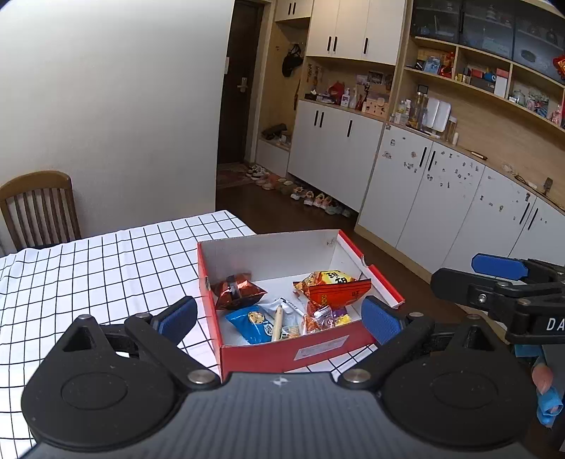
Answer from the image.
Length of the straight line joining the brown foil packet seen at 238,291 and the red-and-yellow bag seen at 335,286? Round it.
6 inches
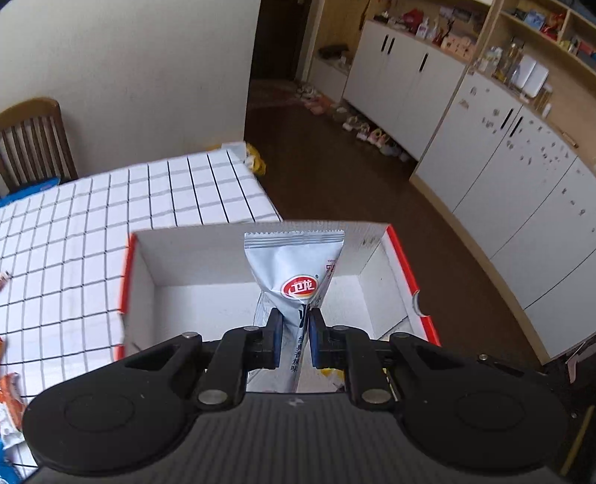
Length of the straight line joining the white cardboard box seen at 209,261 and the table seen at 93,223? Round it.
9 inches
